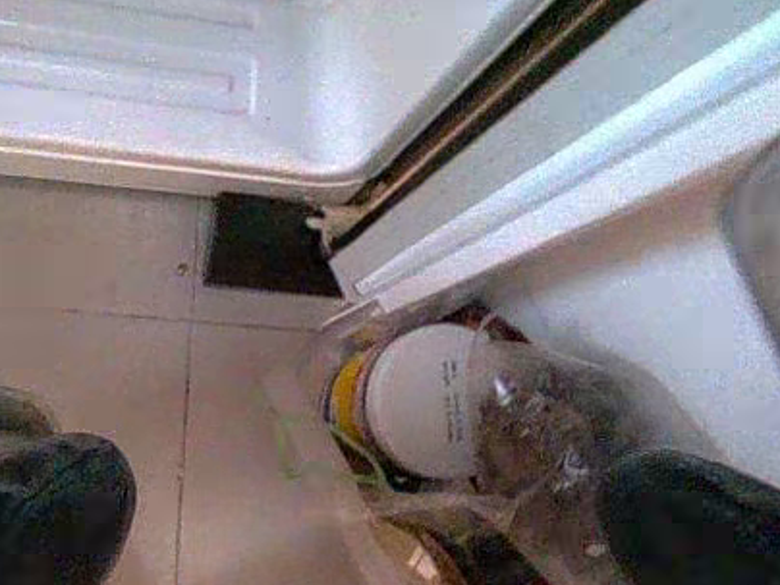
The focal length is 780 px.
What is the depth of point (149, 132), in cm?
50.4
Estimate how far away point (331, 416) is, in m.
0.449
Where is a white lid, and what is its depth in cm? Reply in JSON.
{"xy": [419, 410], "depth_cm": 39.6}
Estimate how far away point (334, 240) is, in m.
0.558
